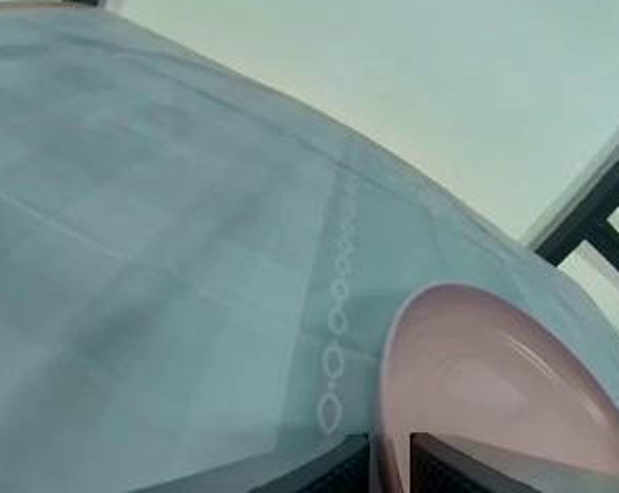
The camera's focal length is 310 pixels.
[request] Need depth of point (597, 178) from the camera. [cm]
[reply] Roughly 73.2 centimetres
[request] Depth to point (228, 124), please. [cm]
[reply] Roughly 31.5 centimetres
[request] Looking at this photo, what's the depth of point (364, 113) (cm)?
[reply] Roughly 82.7 centimetres
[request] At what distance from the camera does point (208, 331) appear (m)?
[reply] Roughly 0.132 metres
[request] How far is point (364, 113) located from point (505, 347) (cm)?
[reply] Roughly 78.0 centimetres
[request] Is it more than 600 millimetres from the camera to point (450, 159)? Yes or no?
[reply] Yes
